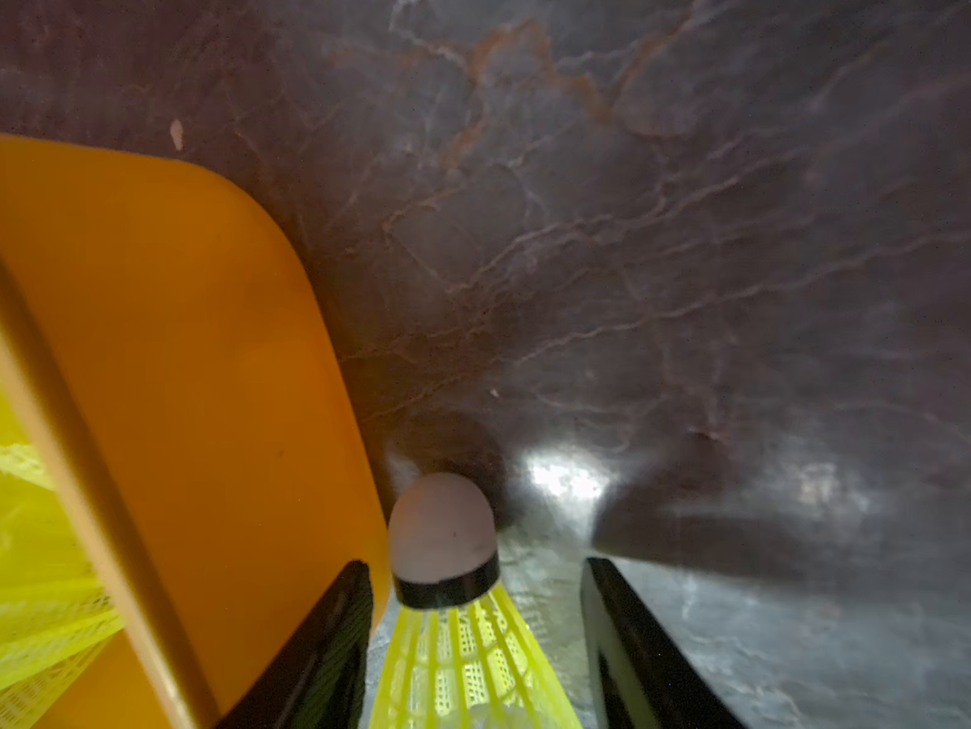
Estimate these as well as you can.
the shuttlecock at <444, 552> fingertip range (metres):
0.01
